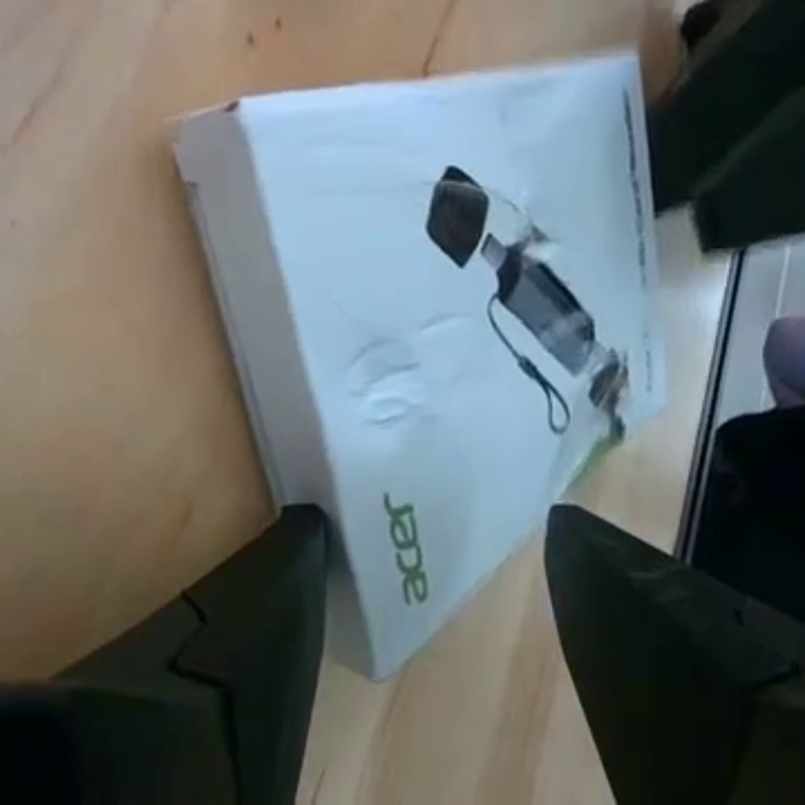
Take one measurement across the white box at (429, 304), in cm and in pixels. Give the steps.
Physical span ~ 7.2 cm
Endpoints: (404, 84), (463, 601)
Span in the image = sqrt((463 - 404)**2 + (601 - 84)**2) = 520 px
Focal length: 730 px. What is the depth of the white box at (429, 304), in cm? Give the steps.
Distance = focal length * physical span / span in the image = 730 * 7.2 / 520 = 10.1 cm
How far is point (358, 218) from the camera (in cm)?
8.7
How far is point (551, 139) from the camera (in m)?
0.118
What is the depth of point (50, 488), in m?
0.075
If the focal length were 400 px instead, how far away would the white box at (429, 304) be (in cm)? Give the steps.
Distance = focal length * physical span / span in the image = 400 * 7.2 / 520 = 5.5 cm
